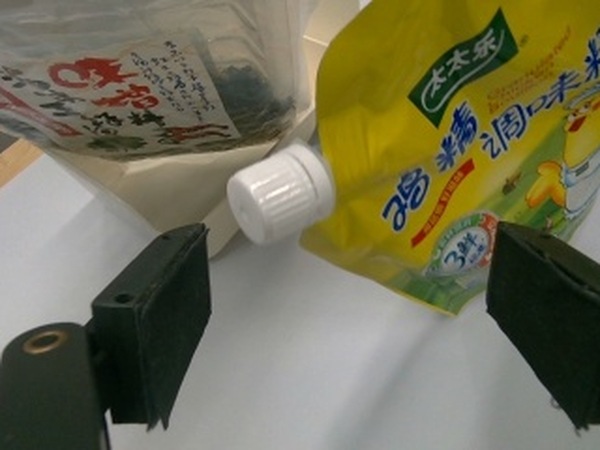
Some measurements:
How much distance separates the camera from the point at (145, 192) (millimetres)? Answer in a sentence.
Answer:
Relative to the camera, the point at (145, 192) sits at a depth of 324 mm.
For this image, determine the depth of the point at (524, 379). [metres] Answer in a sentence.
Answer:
The point at (524, 379) lies at roughly 0.225 m from the camera.
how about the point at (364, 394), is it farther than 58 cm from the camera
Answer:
no
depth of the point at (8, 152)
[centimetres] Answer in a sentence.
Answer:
From where the picture was taken, the point at (8, 152) is about 40.2 cm away.
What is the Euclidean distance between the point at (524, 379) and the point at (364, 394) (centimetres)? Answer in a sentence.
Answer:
The direct distance between the point at (524, 379) and the point at (364, 394) works out to 9.0 cm.
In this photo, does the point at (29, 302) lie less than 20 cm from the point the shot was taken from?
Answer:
no
